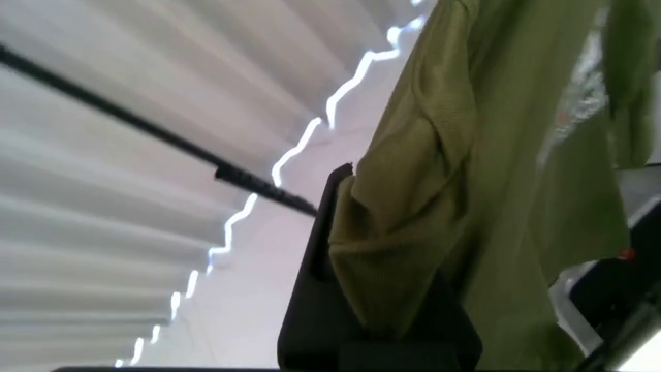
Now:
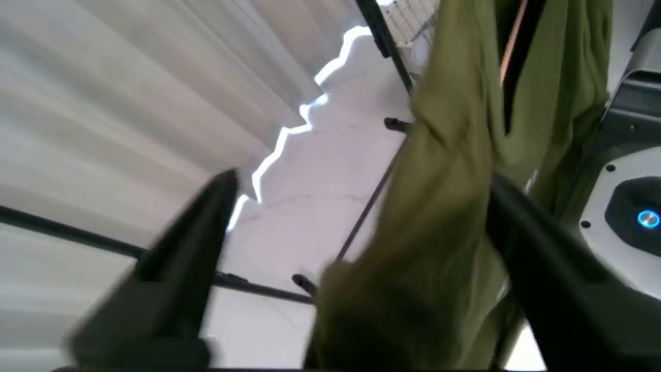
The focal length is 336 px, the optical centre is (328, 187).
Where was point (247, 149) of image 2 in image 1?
[327, 70]
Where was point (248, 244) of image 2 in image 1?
[315, 168]
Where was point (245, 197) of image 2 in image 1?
[318, 120]
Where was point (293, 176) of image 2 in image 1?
[371, 106]
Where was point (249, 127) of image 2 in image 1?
[332, 47]
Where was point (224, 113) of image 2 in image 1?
[309, 28]
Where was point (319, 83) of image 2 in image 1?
[416, 3]
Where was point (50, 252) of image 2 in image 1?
[141, 147]
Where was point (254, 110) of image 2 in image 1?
[341, 27]
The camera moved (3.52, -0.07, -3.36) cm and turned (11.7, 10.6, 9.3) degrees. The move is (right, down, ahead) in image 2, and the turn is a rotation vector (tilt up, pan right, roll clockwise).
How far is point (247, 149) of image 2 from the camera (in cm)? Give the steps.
Match in image 1: (327, 70)
Lens distortion: small
Without the rotation = (327, 70) rotated by (-11.7, -10.6, -9.3) degrees = (253, 148)
Disparity in x = 253 - 247 = 6 px, too small to triangulate
Estimated depth ≈ 150.6 cm
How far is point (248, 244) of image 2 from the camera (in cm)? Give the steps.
Match in image 1: (315, 168)
Lens distortion: small
Without the rotation = (315, 168) rotated by (-11.7, -10.6, -9.3) degrees = (254, 245)
Disparity in x = 254 - 248 = 6 px, too small to triangulate
Estimated depth ≈ 148.6 cm
